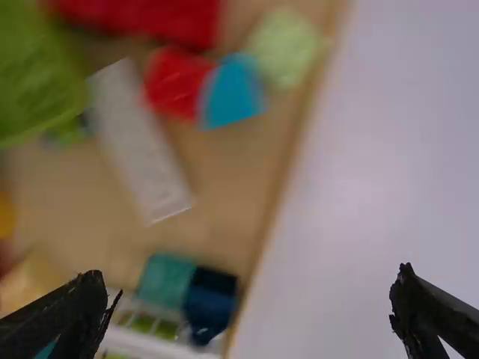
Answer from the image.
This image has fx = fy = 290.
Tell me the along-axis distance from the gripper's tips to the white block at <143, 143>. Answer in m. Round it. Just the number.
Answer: 0.10
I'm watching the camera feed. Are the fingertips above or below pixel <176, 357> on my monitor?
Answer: above
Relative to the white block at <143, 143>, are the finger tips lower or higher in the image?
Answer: lower
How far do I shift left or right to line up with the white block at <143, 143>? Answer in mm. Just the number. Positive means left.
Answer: 63
